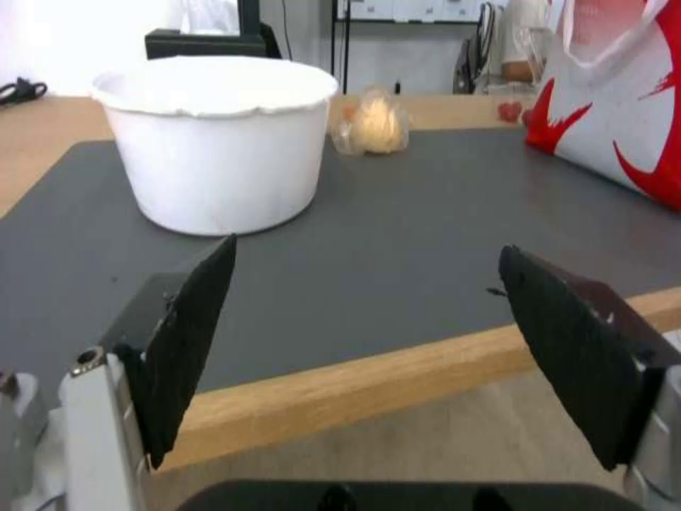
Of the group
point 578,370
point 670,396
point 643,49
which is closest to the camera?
point 670,396

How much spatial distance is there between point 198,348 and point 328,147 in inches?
16.78

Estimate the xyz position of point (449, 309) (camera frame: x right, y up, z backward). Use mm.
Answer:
(84, -30, -261)

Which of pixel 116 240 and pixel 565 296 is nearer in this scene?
pixel 565 296

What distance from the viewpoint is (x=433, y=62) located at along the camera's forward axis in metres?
3.21

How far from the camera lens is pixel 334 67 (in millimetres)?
2809

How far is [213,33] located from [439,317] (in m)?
0.60

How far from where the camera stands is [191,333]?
99 mm

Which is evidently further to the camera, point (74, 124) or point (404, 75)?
point (404, 75)

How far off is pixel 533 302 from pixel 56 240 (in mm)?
352

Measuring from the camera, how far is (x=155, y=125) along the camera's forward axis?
26.3 cm

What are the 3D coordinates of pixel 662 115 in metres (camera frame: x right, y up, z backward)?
(0.360, 0.118, -0.378)

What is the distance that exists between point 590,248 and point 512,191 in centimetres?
11.2

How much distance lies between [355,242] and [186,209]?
150mm

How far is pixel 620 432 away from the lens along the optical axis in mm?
78

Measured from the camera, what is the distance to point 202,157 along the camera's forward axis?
0.27m

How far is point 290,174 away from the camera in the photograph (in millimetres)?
312

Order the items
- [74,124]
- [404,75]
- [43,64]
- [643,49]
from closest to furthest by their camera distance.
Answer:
[643,49] → [74,124] → [43,64] → [404,75]

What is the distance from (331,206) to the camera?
14.54 inches

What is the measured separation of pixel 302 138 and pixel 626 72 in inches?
15.37

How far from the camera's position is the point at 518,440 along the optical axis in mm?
1063

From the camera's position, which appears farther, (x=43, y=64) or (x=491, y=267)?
(x=43, y=64)

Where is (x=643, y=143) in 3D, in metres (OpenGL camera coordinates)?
(0.361, 0.102, -0.402)
